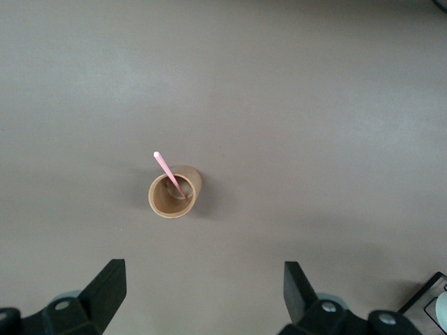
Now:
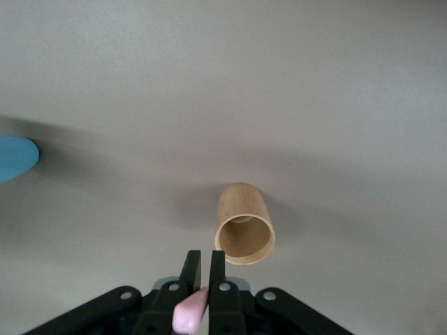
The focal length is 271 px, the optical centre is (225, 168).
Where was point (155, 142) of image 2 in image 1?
[112, 137]
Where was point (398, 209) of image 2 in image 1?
[317, 179]
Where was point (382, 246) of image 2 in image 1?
[310, 214]
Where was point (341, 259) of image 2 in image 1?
[277, 230]
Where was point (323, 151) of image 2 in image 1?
[245, 135]
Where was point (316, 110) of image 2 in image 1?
[234, 102]
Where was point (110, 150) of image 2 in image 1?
[77, 146]
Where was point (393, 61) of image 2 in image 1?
[288, 61]
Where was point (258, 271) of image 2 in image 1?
[206, 245]
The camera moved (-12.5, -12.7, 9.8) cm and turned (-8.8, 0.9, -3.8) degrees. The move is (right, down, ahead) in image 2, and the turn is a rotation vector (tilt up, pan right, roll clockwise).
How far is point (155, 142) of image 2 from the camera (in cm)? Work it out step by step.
Same point in image 1: (112, 137)
Lens distortion: small
Without the rotation = (112, 137) rotated by (8.8, -0.9, 3.8) degrees = (107, 85)
Shift in y = 85 - 142 = -57 px
Pixels from centre = 85 - 168 = -83 px
Depth = (focal length * move down - pixels from centre * move ahead) / shift = (271 * (-12.7) - (-83) * 9.8) / (-57) = (-3441.7 - (-813.4)) / (-57) = -2628.3 / (-57) = 46.1 cm
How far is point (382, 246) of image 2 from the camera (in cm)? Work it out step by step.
Same point in image 1: (310, 214)
Lens distortion: small
Without the rotation = (310, 214) rotated by (8.8, -0.9, 3.8) degrees = (302, 177)
Shift in x = 302 - 382 = -80 px
Pixels from centre = 302 - 225 = 77 px
Depth = (focal length * move right - pixels from centre * move ahead) / shift = (271 * (-12.5) - 77 * 9.8) / (-80) = (-3387.5 - 754.6) / (-80) = -4142.1 / (-80) = 51.8 cm
